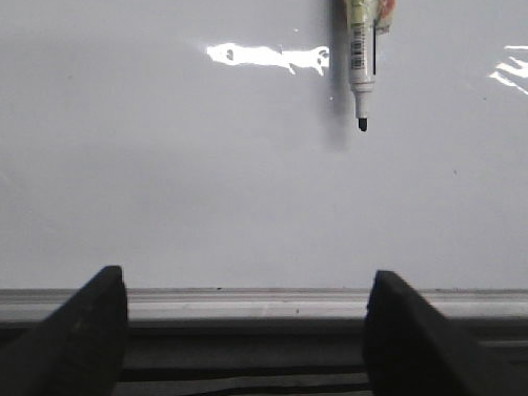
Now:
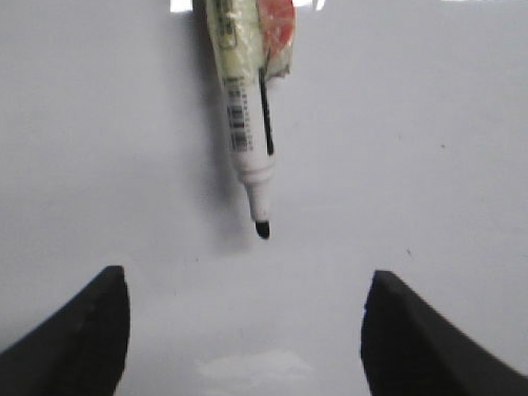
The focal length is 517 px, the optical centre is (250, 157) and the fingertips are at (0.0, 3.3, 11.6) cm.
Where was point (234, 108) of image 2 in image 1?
[355, 42]
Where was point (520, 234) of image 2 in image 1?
out of view
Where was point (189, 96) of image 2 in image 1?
[322, 42]
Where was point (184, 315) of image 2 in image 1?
[298, 185]
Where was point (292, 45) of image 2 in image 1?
[391, 18]
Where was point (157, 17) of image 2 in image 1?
out of view
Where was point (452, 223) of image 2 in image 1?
[489, 155]
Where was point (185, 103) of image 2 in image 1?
[319, 46]
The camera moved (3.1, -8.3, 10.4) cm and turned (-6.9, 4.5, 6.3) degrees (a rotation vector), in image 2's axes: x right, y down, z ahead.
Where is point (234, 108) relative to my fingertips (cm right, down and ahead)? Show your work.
In image 1: (355, 42)
Lens distortion: small
Without the rotation = (355, 42) rotated by (6.9, -4.5, -6.3) degrees = (299, -33)
Shift in y = -33 - 108 = -141 px
Pixels from centre = -33 - 157 = -190 px
Depth = (focal length * move down - pixels from centre * move ahead) / shift = (517 * (-8.3) - (-190) * 10.4) / (-141) = (-4291.1 - (-1976)) / (-141) = -2315.1 / (-141) = 16.4 cm
Right of the camera = (x - centre x) * depth / focal length = (234 - 250) * 16.4 / 517 = -0.5 cm
Down from the camera = (y - centre y) * depth / focal length = (108 - 157) * 16.4 / 517 = -1.6 cm
Offset = (right, down, depth) - fingertips = (-0.5, -1.6, 16.4) - (0.0, 3.3, 11.6) = (-0.5, -4.9, 4.8) cm
Would closing now pinch that exact spot? no
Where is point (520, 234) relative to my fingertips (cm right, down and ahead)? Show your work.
In image 1: out of view, so can't triangulate
Depth by eye ~ 23.3 cm
Right of the camera ~ 12.0 cm
Down from the camera ~ 3.4 cm
Offset = (right, down, depth) - fingertips = (12.0, 3.4, 23.3) - (0.0, 3.3, 11.6) = (12.0, 0.1, 11.7) cm
Would closing now pinch that exact spot? no
